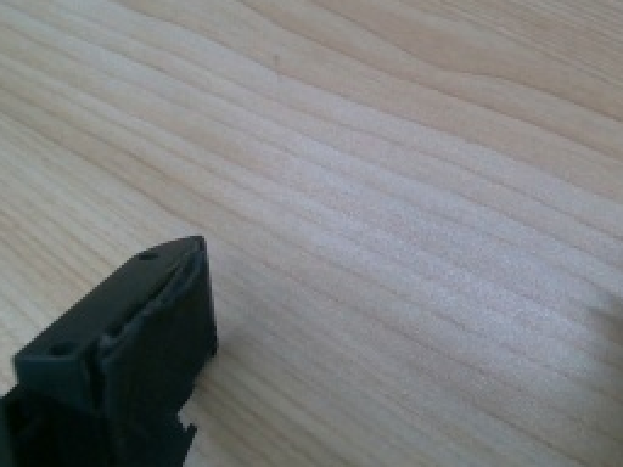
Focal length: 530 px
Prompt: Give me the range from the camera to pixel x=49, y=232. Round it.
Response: Pixel x=49, y=232 has a depth from the camera of 0.12 metres.

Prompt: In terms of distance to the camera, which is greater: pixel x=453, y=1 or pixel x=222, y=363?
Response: In terms of distance to the camera, between pixel x=453, y=1 and pixel x=222, y=363 the larger belongs to pixel x=453, y=1.

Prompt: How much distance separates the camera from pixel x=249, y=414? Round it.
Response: From the viewpoint of this photo, pixel x=249, y=414 is 0.10 metres away.

